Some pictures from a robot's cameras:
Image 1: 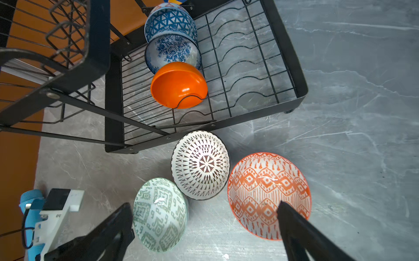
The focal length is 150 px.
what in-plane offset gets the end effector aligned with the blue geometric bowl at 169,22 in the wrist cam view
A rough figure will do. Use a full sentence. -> To line the gripper up with the blue geometric bowl at 169,22, it should move 0.06 m to the left and 0.13 m up.
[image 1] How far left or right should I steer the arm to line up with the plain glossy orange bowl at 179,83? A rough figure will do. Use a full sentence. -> The side-to-side move that centers the gripper on the plain glossy orange bowl at 179,83 is 0.05 m to the left.
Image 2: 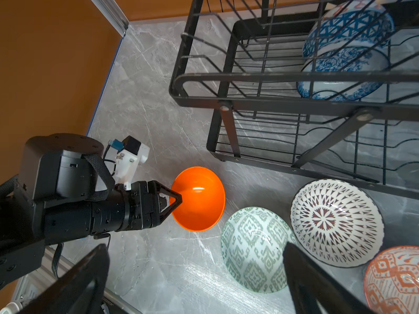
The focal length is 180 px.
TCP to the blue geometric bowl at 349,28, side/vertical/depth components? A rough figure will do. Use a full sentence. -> In gripper coordinates, the offset from the fingertips to the blue geometric bowl at 349,28 is 0.23 m to the right, 0.12 m up and 0.25 m forward.
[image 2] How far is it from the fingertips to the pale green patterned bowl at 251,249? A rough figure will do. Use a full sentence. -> The Euclidean distance from the gripper fingertips to the pale green patterned bowl at 251,249 is 0.28 m.
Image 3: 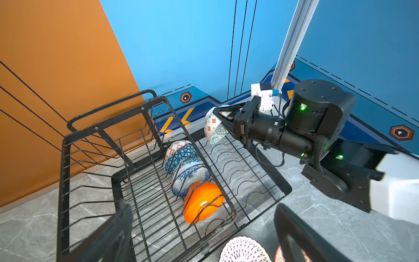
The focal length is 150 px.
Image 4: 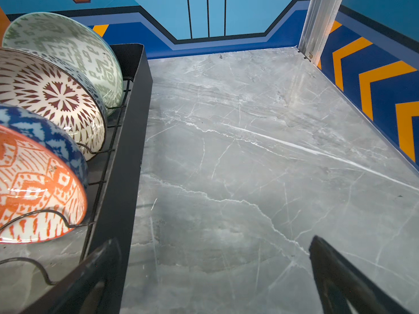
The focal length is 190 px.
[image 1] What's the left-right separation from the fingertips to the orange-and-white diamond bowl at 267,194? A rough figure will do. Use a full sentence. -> Centering the tool tip on the orange-and-white diamond bowl at 267,194 calls for a sideways translation of 0.12 m to the right.
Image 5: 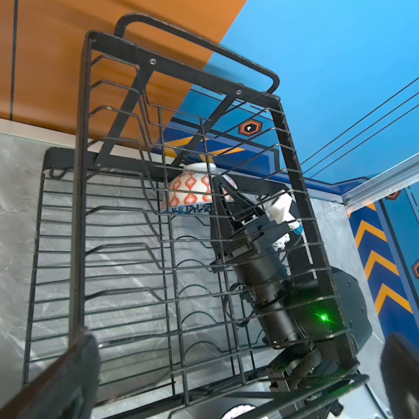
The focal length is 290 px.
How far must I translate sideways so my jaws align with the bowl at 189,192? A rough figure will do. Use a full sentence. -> The left/right displacement of the bowl at 189,192 relative to the tool tip is 0.06 m to the left.
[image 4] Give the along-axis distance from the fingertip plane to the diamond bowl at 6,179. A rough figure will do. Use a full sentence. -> Moving straight along its axis, the tool tip reaches the level of the diamond bowl at 6,179 after 0.07 m.
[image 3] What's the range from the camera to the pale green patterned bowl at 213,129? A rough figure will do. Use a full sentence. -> Along the camera's viewing axis, the pale green patterned bowl at 213,129 is 0.35 m out.
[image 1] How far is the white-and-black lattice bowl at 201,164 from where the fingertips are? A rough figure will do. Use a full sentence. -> The white-and-black lattice bowl at 201,164 sits 0.22 m from the gripper's fingertips.
